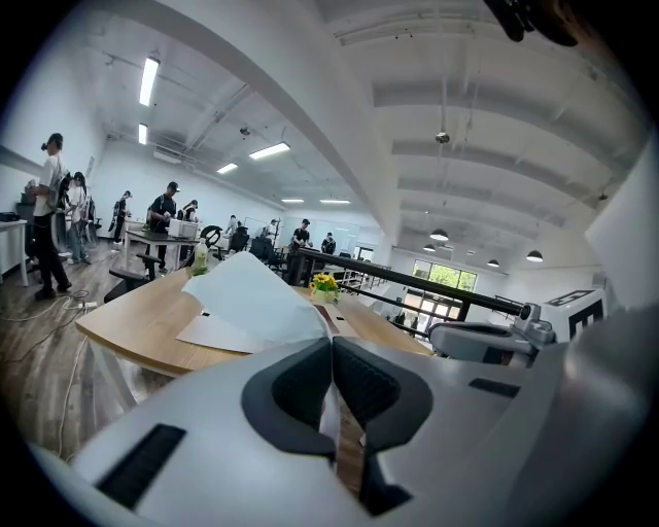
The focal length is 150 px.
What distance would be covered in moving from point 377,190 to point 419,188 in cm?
225.0

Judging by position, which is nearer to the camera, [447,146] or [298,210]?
[447,146]

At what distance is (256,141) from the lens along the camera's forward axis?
3.411 m

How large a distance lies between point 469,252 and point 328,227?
5948 mm

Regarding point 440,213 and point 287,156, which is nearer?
point 287,156

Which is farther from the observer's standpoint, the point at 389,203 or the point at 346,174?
the point at 389,203

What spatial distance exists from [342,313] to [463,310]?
95.2 centimetres

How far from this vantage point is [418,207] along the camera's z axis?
5331 millimetres

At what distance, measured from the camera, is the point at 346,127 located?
1549 millimetres

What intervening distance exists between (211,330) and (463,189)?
5.857 meters

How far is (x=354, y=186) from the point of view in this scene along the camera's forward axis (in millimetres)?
2388

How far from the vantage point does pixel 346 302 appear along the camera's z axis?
39.59 inches

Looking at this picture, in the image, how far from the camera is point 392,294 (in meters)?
6.860

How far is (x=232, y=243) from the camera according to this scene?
2.853 meters

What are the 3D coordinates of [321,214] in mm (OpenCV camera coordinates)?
(-367, -1973, 6109)

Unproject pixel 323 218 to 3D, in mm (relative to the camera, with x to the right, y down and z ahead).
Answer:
(-280, -1788, 6071)

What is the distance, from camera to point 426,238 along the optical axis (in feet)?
19.430

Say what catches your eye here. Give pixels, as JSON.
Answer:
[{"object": "sheet", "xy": [252, 299]}]
